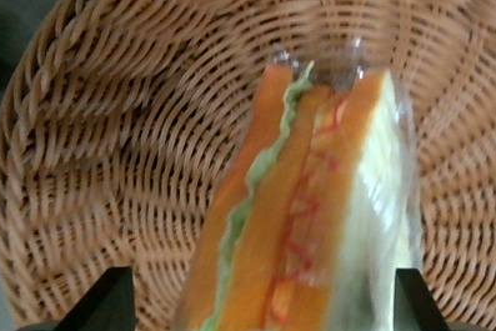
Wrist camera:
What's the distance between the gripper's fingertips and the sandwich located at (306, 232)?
About 0.042 meters
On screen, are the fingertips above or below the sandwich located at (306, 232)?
Below
